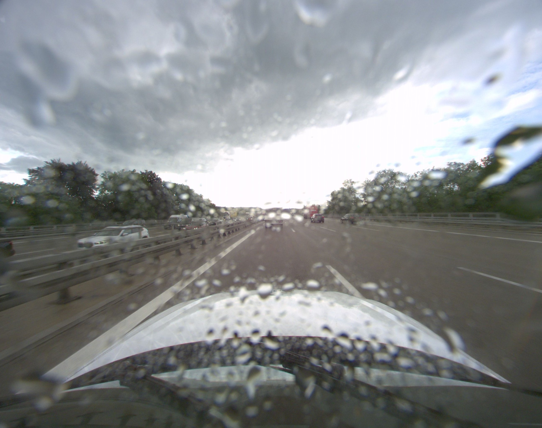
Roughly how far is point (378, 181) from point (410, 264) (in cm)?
8151

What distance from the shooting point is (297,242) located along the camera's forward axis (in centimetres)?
1078

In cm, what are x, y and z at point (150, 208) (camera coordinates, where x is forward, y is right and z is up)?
(5640, -3449, 116)

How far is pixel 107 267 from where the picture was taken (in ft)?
13.5

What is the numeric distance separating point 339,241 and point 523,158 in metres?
29.4

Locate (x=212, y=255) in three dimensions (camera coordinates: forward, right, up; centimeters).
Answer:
(764, -234, -159)

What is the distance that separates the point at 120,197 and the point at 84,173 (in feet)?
43.4

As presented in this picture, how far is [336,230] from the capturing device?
17.8 m

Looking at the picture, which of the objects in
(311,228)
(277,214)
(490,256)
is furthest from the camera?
(277,214)

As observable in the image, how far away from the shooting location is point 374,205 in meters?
51.7

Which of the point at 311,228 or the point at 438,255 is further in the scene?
the point at 311,228

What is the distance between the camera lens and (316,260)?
6603 millimetres

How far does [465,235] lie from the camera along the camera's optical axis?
499 inches

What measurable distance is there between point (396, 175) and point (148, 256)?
88.9m

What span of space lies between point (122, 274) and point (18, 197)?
46964mm

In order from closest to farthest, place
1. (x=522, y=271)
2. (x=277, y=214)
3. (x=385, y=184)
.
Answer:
(x=522, y=271)
(x=277, y=214)
(x=385, y=184)

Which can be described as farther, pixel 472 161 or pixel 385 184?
pixel 385 184

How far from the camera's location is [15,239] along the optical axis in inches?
157

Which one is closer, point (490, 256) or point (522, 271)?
point (522, 271)

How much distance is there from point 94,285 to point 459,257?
10.1m

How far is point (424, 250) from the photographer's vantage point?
8.03 meters

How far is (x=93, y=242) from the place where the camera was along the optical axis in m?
11.0

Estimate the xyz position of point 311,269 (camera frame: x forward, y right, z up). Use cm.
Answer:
(556, 99, -154)
